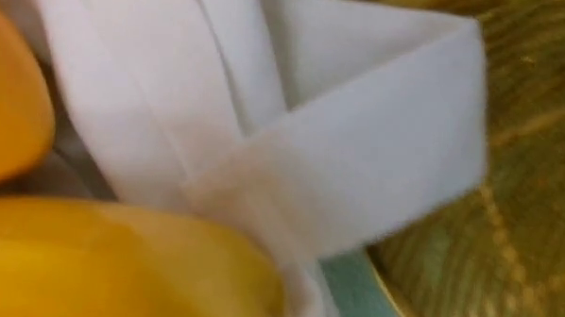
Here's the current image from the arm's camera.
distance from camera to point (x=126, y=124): 16.2 centimeters.
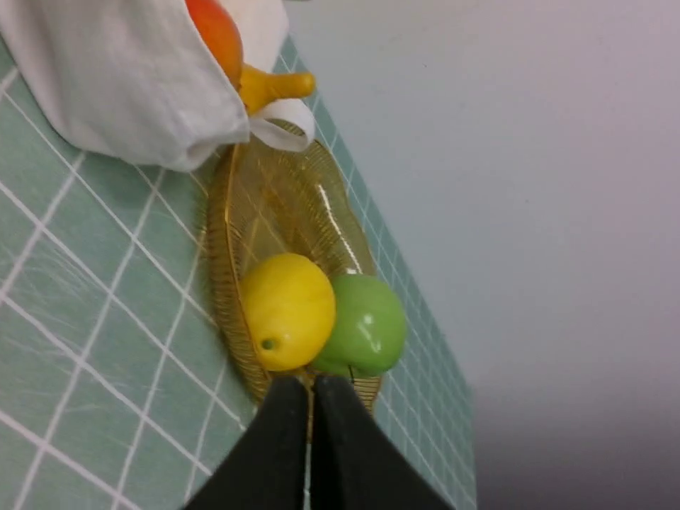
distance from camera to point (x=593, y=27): 59.3 centimeters.
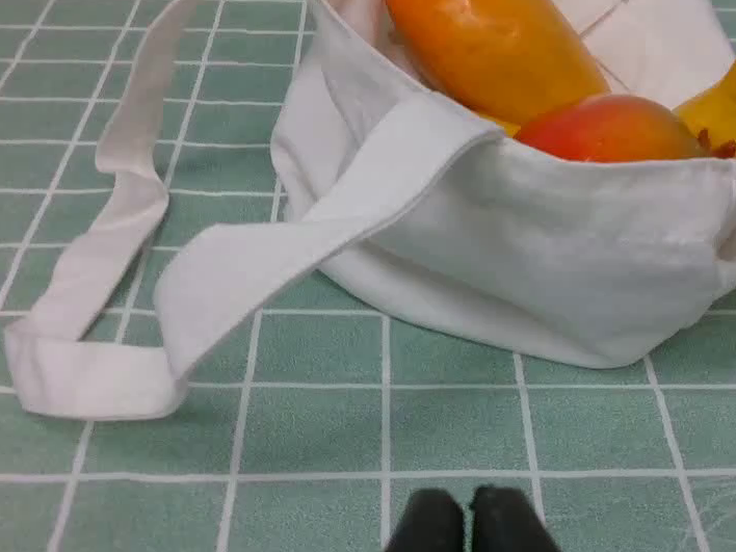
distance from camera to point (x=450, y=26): 36.4 centimeters.
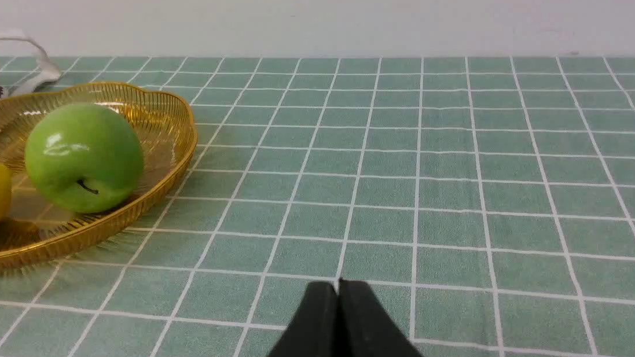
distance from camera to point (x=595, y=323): 28.8 centimeters.
